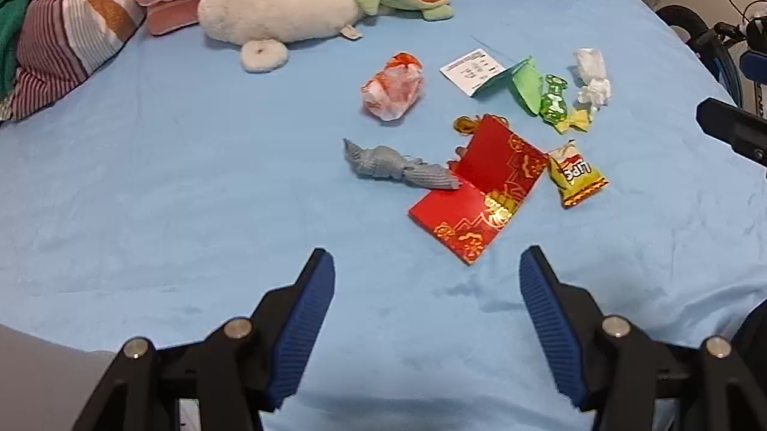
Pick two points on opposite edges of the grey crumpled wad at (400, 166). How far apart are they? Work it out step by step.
True size ≈ 12.8 cm
Edge pixels: (345, 157), (456, 177)
Size in the image = √((456 − 345)² + (177 − 157)²) = 113 px
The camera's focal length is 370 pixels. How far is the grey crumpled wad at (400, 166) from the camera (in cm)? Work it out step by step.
Distance = focal length × true size / size in the image = 370 × 12.8 / 113 = 41.9 cm
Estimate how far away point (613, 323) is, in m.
0.074
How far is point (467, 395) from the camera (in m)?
0.300
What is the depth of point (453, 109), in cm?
49.9
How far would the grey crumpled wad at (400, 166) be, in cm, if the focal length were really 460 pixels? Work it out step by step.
Distance = focal length × true size / size in the image = 460 × 12.8 / 113 = 52.1 cm
